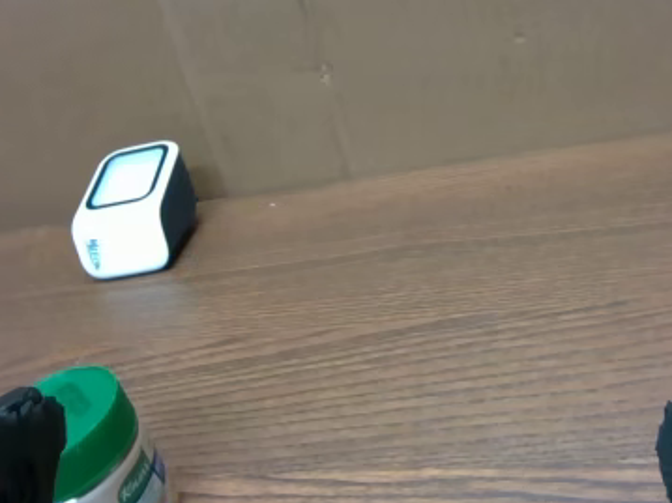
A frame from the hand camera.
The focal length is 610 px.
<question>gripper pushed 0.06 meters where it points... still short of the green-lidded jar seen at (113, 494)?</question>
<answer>yes</answer>
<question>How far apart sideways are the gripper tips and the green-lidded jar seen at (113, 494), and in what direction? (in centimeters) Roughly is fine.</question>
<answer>Best guess: 11 centimeters left.</answer>
